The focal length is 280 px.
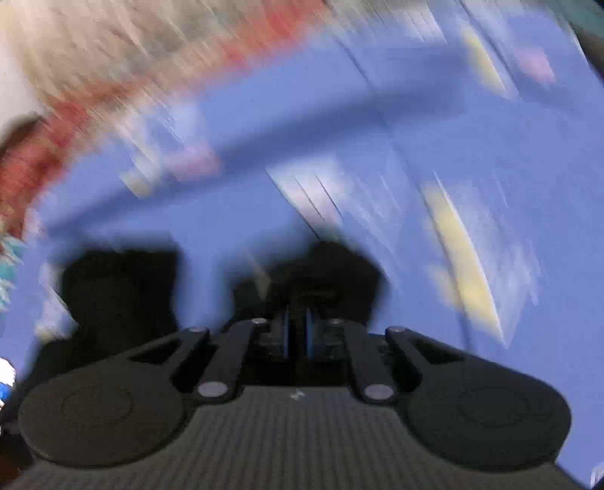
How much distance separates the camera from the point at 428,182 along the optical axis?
0.726 feet

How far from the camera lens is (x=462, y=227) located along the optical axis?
187 millimetres

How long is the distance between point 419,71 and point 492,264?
0.259m

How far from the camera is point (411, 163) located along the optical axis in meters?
0.240

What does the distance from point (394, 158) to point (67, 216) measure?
72.3cm

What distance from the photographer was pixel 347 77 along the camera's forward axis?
300mm

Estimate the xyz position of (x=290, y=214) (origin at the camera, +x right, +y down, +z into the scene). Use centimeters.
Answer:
(-1.2, -3.0, 25.8)

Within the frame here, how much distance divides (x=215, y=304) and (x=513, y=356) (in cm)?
23.2

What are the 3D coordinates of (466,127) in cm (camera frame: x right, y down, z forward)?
(17.2, -12.6, 23.8)

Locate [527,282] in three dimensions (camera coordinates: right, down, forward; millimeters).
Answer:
(154, 25, 143)

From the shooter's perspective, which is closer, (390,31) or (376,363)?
(376,363)

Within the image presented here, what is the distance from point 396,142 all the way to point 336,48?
18.5cm

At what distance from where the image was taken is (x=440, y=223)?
196 millimetres

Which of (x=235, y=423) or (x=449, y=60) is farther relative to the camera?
(x=449, y=60)

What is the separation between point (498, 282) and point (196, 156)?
15.31 inches

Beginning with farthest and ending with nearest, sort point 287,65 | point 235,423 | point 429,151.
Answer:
point 287,65 → point 429,151 → point 235,423

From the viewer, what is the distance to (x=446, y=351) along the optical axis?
7.1cm

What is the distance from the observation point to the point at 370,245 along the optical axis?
209 mm

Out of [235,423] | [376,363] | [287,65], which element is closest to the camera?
[235,423]

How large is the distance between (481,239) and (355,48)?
11.92 inches

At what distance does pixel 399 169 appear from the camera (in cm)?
24.1

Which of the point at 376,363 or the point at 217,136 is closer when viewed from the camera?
the point at 376,363

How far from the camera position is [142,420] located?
4.1 cm
